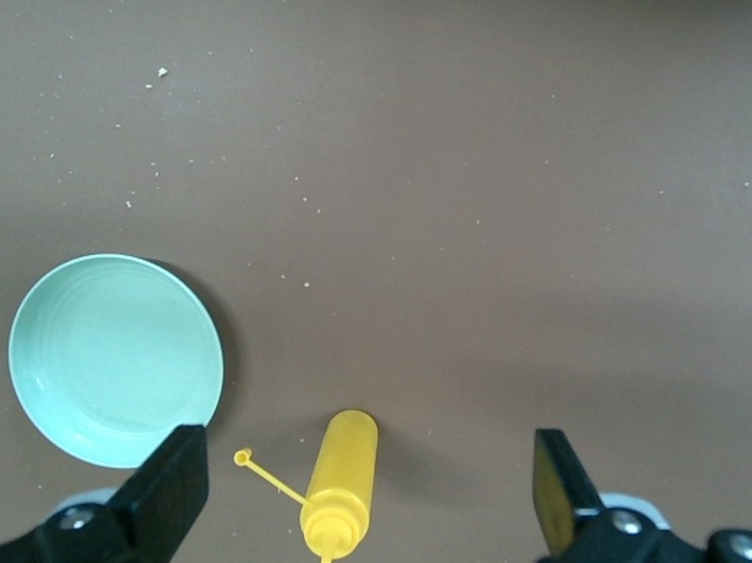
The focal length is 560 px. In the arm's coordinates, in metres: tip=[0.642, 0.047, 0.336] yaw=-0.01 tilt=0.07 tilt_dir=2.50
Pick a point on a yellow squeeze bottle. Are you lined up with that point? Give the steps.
Yellow squeeze bottle: pixel (337, 503)
Where the gripper would land: (419, 277)
Error right in the picture ≈ -0.052 m
Error up in the picture ≈ -0.136 m
Picture right, in the arm's axes = (cos(yaw), sin(yaw)) = (cos(-0.01), sin(-0.01)) = (1.000, -0.010)
Picture up, in the arm's axes = (-sin(yaw), cos(yaw)) = (0.010, 1.000)
Move = error right × picture right + error up × picture up = -0.052 × (1.000, -0.010) + (-0.136) × (0.010, 1.000) = (-0.053, -0.135) m
New position = tip + move = (0.642, 0.047) + (-0.053, -0.135) = (0.589, -0.088) m
Length of the move = √((-0.053)² + (-0.135)²) = 0.145 m
Lined up (within 0.02 m)? 0.145 ≥ 0.02, so no
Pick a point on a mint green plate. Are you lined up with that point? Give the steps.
Mint green plate: pixel (115, 359)
Where the gripper would land: (419, 277)
Error right in the picture ≈ -0.286 m
Error up in the picture ≈ -0.076 m
Picture right, in the arm's axes = (cos(yaw), sin(yaw)) = (cos(-0.01), sin(-0.01)) = (1.000, -0.010)
Picture up, in the arm's axes = (-sin(yaw), cos(yaw)) = (0.010, 1.000)
Move = error right × picture right + error up × picture up = -0.286 × (1.000, -0.010) + (-0.076) × (0.010, 1.000) = (-0.287, -0.073) m
New position = tip + move = (0.642, 0.047) + (-0.287, -0.073) = (0.355, -0.026) m
Length of the move = √((-0.287)² + (-0.073)²) = 0.296 m
Lined up (within 0.02 m)? 0.296 ≥ 0.02, so no
